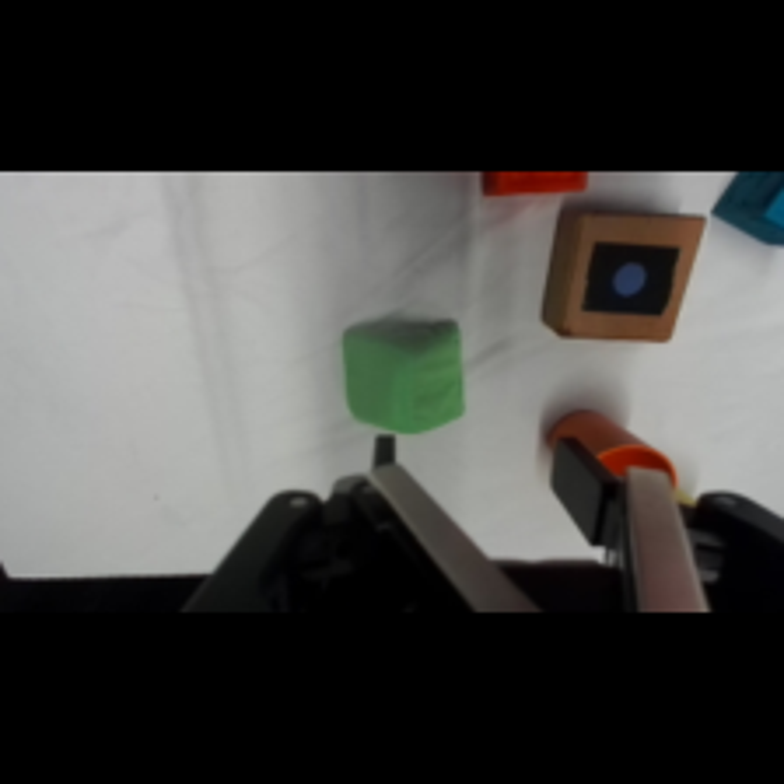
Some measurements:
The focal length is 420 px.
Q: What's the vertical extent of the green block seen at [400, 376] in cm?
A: It stands 4.7 centimetres high.
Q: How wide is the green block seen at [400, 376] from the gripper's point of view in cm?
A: Approximately 9.5 centimetres.
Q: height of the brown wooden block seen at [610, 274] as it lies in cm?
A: I'd say 3.9 centimetres.
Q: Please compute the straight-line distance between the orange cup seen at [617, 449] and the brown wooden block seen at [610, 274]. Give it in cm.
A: My estimate is 12.7 centimetres.
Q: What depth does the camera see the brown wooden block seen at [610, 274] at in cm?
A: I'd say 30.0 centimetres.
